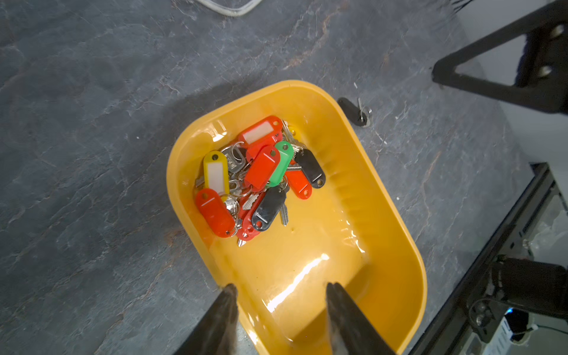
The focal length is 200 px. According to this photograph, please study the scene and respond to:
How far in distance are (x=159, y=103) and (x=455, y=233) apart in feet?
1.455

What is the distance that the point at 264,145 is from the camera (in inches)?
8.26

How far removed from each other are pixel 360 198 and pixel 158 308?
8.52 inches

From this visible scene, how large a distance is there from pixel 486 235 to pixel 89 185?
1.817 feet

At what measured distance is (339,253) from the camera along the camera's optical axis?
239 millimetres

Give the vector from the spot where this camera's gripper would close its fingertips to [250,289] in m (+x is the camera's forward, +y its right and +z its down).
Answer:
(0.105, -0.032, 0.054)

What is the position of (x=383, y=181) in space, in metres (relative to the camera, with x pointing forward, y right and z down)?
(0.282, 0.144, 0.003)

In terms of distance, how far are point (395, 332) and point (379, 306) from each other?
0.029 meters

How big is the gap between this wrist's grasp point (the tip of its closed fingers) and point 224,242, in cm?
11.8

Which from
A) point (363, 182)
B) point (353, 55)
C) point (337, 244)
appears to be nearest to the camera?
point (363, 182)

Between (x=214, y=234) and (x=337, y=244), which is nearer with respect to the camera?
(x=214, y=234)

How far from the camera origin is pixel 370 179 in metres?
0.194

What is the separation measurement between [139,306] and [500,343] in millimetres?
499

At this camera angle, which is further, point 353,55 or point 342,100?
point 353,55

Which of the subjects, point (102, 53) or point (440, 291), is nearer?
point (102, 53)

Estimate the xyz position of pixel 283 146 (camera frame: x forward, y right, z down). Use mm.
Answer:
(215, 1, -33)

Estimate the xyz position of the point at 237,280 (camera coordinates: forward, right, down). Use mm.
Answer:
(191, -42, 91)

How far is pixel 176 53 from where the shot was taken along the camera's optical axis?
21.2 centimetres

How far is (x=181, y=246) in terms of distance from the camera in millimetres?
188

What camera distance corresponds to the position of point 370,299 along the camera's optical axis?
22.5cm

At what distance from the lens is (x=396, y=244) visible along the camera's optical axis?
20.3cm

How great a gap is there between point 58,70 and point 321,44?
28.9 cm

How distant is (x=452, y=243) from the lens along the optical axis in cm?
31.2

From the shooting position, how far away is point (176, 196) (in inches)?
5.28

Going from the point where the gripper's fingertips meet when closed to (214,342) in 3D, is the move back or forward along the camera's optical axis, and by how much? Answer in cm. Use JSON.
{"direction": "back", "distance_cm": 3.2}

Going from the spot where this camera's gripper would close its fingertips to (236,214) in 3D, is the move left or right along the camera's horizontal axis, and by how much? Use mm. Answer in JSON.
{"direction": "left", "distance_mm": 46}

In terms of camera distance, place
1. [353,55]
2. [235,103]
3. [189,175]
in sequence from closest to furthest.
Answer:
[235,103] → [189,175] → [353,55]
